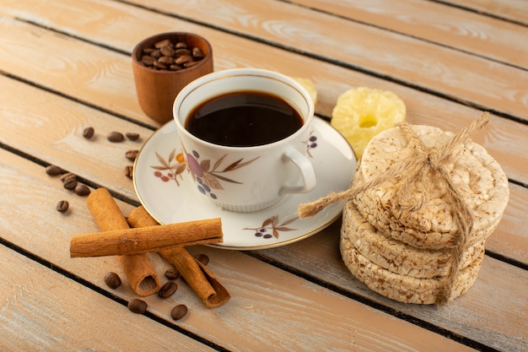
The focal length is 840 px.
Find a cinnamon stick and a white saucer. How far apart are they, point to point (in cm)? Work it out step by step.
Cinnamon stick: at (146, 238), depth ~ 50.6 cm
White saucer: at (241, 224), depth ~ 53.2 cm
Offset across the image ~ 5.7 cm
Depth offset = 53.2 - 50.6 = 2.6 cm
Distance = sqrt(offset across the image**2 + depth offset**2) = sqrt(5.7**2 + 2.6**2) = 6.3 cm
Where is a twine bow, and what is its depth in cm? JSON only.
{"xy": [412, 175], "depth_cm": 47.6}
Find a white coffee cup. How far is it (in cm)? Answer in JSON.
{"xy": [247, 163], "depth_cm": 50.8}
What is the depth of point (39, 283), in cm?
51.1
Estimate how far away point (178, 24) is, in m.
0.738
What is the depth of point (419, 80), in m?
0.672
